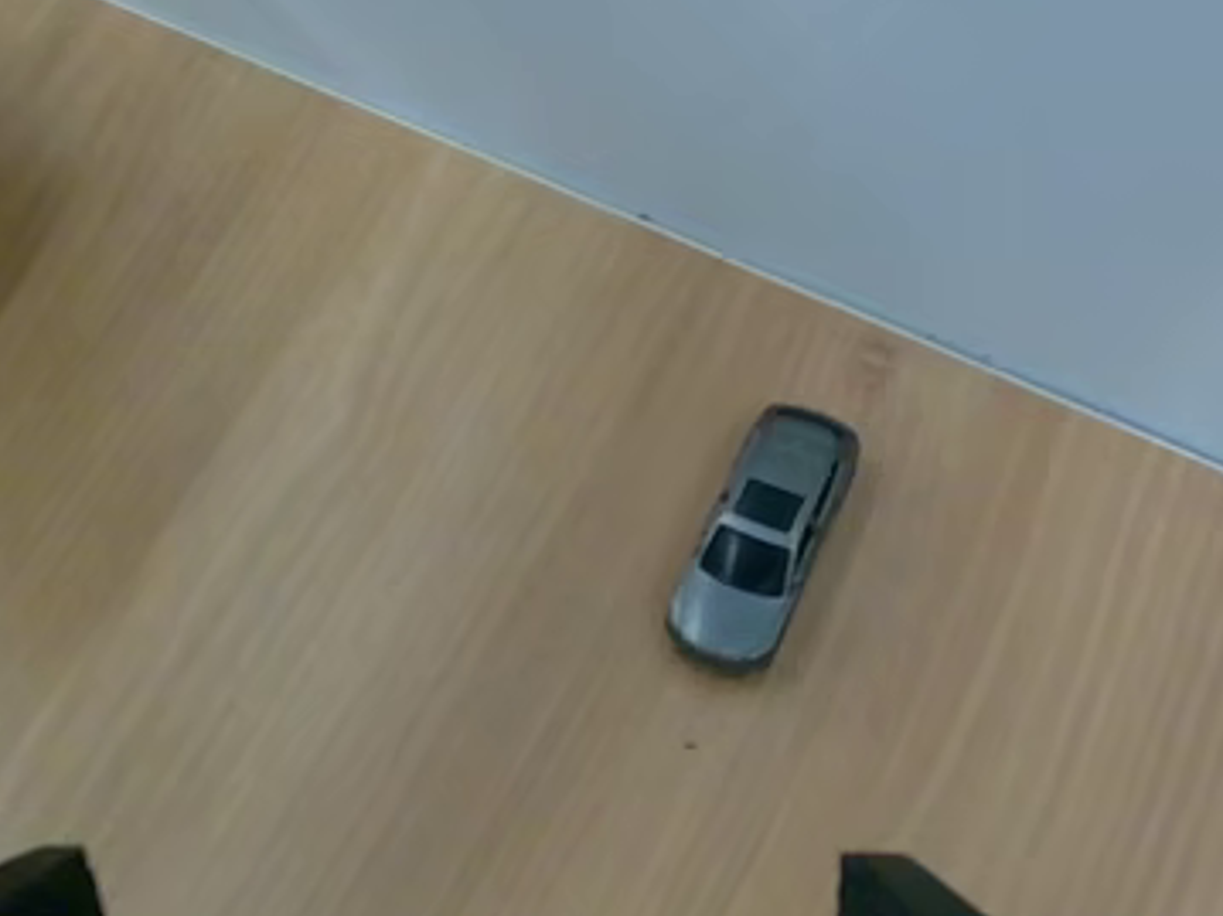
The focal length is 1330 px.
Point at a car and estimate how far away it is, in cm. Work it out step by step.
Pixel: (792, 478)
Endpoints: (706, 663), (817, 414)
Span in pixels = sqrt((817 - 706)**2 + (663 - 414)**2) = 273 px
Physical span ~ 6.4 cm
Distance from the camera = focal length * physical span / span in pixels = 1330 * 6.4 / 273 = 31.2 cm
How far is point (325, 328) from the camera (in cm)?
34.6
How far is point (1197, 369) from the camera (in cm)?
29.8
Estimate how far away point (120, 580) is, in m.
0.322
